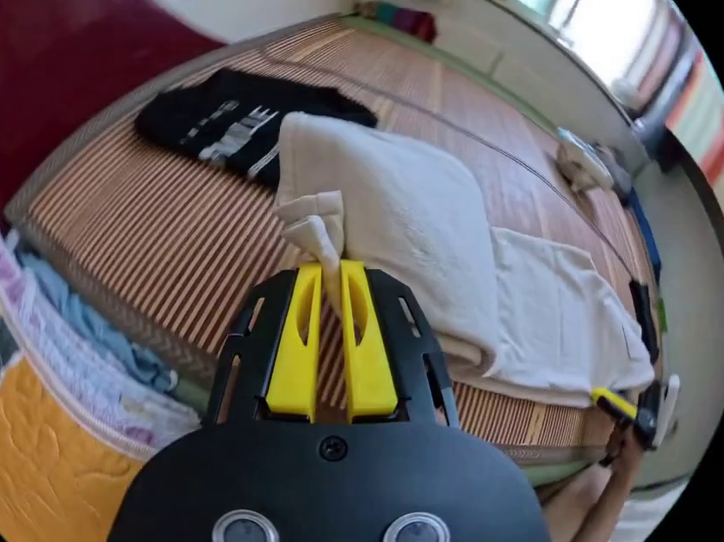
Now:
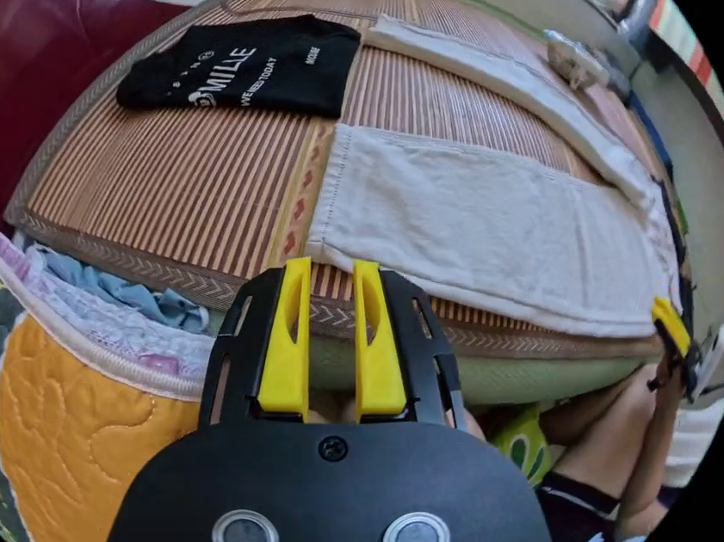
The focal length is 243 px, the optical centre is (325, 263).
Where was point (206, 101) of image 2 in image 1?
[215, 162]
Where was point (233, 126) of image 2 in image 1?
[235, 197]
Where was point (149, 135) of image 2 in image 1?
[156, 179]
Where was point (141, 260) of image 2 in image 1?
[125, 309]
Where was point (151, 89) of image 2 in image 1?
[168, 128]
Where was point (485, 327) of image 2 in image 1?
hidden
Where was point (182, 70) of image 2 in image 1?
[203, 116]
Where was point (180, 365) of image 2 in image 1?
[152, 436]
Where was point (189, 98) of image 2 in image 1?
[201, 154]
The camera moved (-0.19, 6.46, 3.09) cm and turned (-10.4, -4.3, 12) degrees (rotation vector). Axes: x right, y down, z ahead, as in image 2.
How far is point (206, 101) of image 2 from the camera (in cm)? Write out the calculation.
Match in image 1: (215, 162)
Lens distortion: too large to triangulate
Estimated depth ≈ 30.4 cm
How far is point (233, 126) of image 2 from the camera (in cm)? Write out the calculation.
Match in image 1: (235, 197)
Lens distortion: too large to triangulate
Estimated depth ≈ 30.5 cm
